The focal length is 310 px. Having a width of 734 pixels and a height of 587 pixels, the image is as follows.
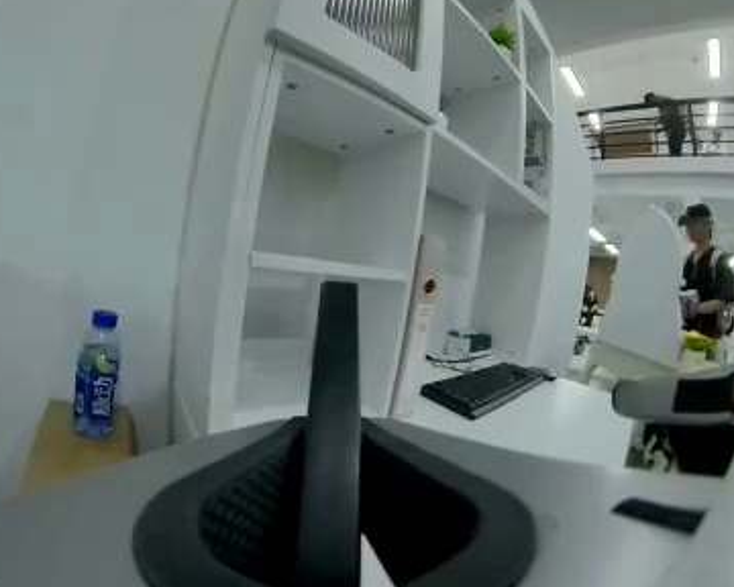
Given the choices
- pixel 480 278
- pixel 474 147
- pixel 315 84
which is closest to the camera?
pixel 315 84

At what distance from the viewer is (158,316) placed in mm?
526

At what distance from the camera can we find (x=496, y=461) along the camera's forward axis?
0.244 feet

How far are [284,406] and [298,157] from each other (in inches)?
20.78

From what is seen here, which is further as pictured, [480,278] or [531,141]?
[480,278]

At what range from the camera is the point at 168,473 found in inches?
2.46

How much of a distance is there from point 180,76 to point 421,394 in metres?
0.839

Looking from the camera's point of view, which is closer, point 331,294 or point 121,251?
point 331,294

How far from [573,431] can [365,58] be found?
0.755 metres

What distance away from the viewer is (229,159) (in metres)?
0.310

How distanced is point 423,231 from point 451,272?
0.703ft

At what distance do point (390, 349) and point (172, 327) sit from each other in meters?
0.428

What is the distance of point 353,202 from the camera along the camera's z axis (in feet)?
1.934

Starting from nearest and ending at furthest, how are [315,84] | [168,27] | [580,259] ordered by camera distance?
[315,84] < [168,27] < [580,259]

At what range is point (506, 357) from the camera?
105.8 cm

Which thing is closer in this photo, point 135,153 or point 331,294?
point 331,294

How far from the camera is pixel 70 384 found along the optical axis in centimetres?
43.5

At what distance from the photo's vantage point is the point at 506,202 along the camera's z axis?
0.895 meters

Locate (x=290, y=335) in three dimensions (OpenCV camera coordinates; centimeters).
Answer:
(-18.3, 10.3, 72.7)

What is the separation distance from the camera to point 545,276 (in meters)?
0.988

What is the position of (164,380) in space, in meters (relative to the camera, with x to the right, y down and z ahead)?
(-0.414, 0.189, 0.551)

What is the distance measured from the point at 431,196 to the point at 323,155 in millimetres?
408

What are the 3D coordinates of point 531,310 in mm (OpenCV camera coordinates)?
(556, 64, 1001)
